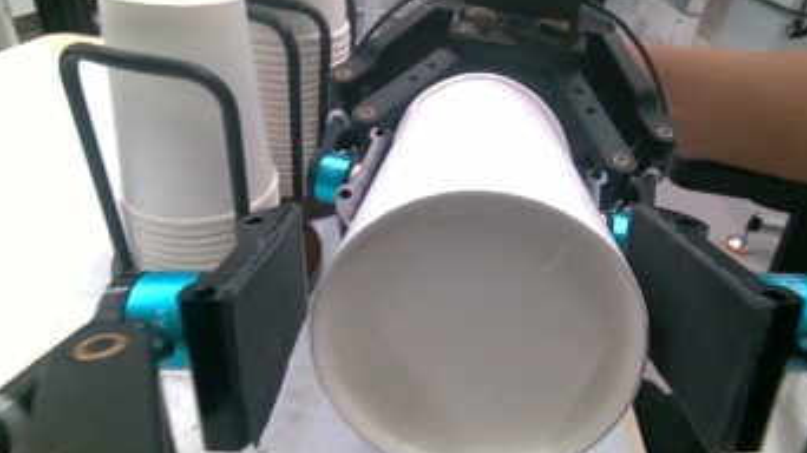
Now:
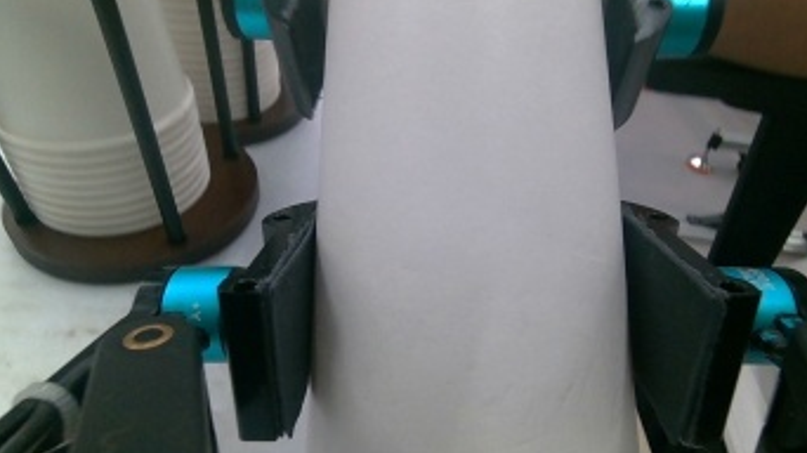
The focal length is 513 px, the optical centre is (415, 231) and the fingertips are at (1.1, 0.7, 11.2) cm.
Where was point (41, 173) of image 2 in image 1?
[152, 240]
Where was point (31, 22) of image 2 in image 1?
[171, 128]
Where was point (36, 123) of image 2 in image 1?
[157, 202]
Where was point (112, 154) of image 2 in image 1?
[214, 228]
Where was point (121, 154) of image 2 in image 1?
[221, 228]
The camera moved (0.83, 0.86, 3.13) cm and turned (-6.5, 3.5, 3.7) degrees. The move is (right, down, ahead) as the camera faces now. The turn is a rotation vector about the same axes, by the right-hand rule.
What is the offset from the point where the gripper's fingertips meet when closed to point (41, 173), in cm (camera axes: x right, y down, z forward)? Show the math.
Same point in image 1: (152, 240)
Lens distortion: small
Corrected for the turn = (152, 240) rotated by (6.5, -3.5, -3.7) degrees = (110, 200)
Shift in x = 110 - 41 = 69 px
Pixels from centre = 110 - 415 = -305 px
Depth = (focal length × move right - pixels from centre × move ahead) / shift = (513 × 0.83 - (-305) × 3.13) / 69 = (425.79 - (-954.65)) / 69 = 1380.44 / 69 = 20.0 cm
Right of the camera ≈ -14.8 cm
Down from the camera ≈ -2.3 cm
Offset = (right, down, depth) - fingertips = (-14.8, -2.3, 20.0) - (1.1, 0.7, 11.2) = (-15.9, -3.0, 8.8) cm
Between the fingers? no
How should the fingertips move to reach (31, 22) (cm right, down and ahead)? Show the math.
Same point in image 1: (171, 128)
Lens distortion: small
Corrected for the turn = (171, 128) rotated by (6.5, -3.5, -3.7) degrees = (115, 80)
Shift in x = 115 - 31 = 84 px
Pixels from centre = 115 - 415 = -300 px
Depth = (focal length × move right - pixels from centre × move ahead) / shift = (513 × 0.83 - (-300) × 3.13) / 84 = (425.79 - (-939)) / 84 = 1364.79 / 84 = 16.2 cm
Right of the camera ≈ -12.3 cm
Down from the camera ≈ -6.7 cm
Offset = (right, down, depth) - fingertips = (-12.3, -6.7, 16.2) - (1.1, 0.7, 11.2) = (-13.4, -7.4, 5.0) cm
Between the fingers? no
